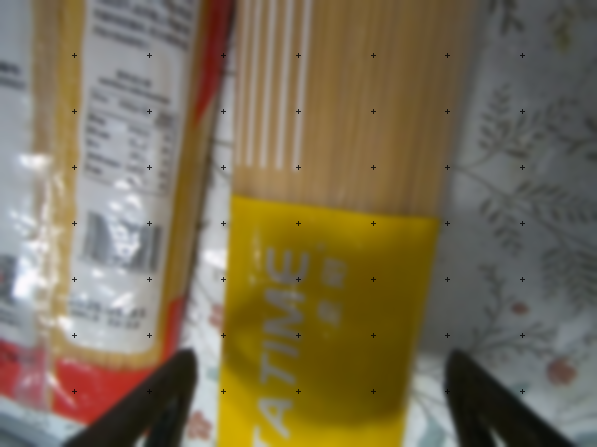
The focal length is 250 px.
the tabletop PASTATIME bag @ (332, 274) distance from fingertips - 3.5 centimetres
